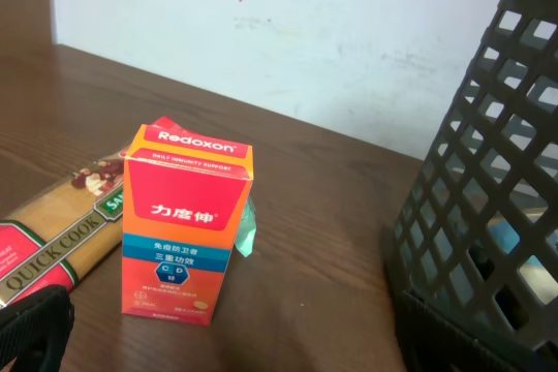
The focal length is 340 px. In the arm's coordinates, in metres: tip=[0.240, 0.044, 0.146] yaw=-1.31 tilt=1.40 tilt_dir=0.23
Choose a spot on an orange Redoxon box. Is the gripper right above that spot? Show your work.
Orange Redoxon box: at (188, 174)
Going straight down, the gripper lands: below the picture
Gap right in the picture: about -0.020 m
Gap up in the picture: about 0.089 m
Picture right, in the arm's axes = (cos(yaw), sin(yaw)) = (cos(-1.31), sin(-1.31)) = (0.258, -0.966)
Picture up, in the arm's axes = (-sin(yaw), cos(yaw)) = (0.966, 0.258)
Move = gap right * picture right + gap up * picture up = -0.020 * (0.258, -0.966) + 0.089 * (0.966, 0.258) = (0.081, 0.042) m
New position = tip + move = (0.240, 0.044) + (0.081, 0.042) = (0.321, 0.086) m
Distance to move = sqrt(0.081^2 + 0.042^2) = 0.091 m
Lined up (within 0.02 m)? 0.091 >= 0.02, so no
